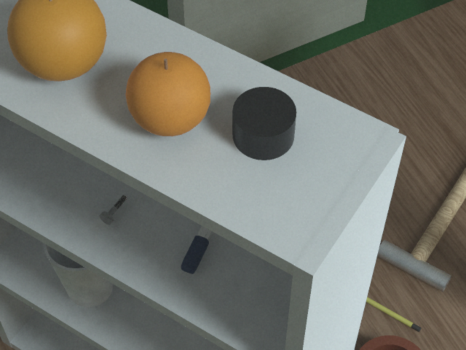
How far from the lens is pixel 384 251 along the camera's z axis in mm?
1454

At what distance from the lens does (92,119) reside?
0.81 m

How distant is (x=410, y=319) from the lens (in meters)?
1.42

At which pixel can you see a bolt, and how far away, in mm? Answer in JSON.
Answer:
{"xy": [109, 214], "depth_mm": 990}

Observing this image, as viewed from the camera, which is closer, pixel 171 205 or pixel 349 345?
pixel 171 205

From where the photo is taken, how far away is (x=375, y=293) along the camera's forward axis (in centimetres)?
144.1

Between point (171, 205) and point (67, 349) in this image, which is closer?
point (171, 205)

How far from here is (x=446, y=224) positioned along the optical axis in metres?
1.49

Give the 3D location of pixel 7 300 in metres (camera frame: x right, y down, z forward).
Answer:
(-0.300, 0.166, 1.312)

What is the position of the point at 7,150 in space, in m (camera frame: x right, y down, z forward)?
(-0.241, -0.026, 1.051)

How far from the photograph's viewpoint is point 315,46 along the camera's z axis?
110.77 inches

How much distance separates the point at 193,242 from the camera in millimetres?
974

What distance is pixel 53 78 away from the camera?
2.645ft

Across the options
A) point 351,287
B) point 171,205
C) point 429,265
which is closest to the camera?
point 171,205

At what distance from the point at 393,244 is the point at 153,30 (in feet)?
2.33

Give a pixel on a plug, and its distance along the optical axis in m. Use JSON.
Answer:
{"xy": [196, 251], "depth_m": 0.967}

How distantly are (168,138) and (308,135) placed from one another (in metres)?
0.11

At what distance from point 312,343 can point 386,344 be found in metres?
0.51

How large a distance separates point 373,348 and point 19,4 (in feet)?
2.47
